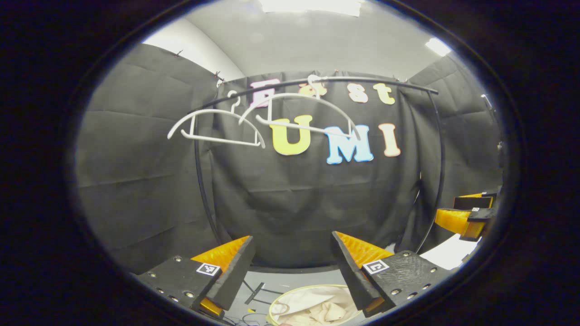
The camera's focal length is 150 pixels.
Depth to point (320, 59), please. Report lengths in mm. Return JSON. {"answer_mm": 1889}
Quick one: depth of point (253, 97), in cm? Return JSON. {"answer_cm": 119.5}
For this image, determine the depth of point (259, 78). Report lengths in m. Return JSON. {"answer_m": 1.189}
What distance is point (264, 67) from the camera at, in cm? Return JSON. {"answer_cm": 210.9}
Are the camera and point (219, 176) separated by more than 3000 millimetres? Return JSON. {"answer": false}
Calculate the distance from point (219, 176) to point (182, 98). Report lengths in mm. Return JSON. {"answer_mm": 835}
